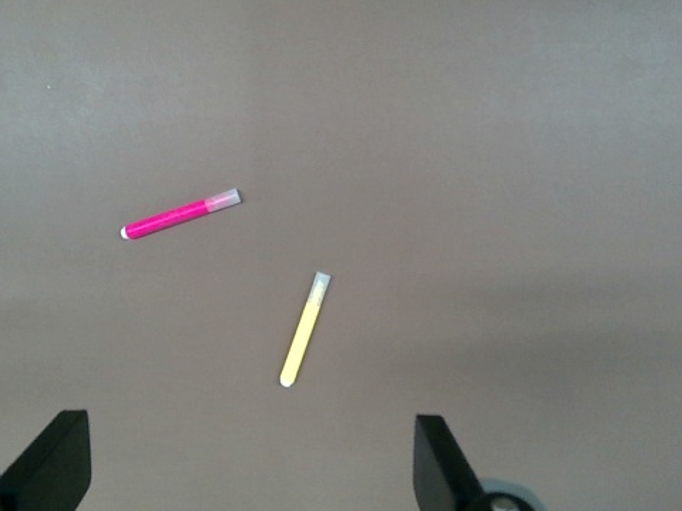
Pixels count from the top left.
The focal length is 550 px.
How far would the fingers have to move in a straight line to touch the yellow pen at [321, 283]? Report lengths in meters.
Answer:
0.441 m.
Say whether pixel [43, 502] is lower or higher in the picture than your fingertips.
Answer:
Lower.
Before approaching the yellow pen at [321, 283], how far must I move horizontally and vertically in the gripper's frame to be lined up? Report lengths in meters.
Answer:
Right: 0.044 m and down: 0.055 m.
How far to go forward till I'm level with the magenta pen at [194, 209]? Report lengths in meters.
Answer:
0.438 m.
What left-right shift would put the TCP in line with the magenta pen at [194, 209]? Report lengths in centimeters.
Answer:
Left: 9.3 cm.
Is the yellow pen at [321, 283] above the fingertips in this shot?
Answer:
Yes.
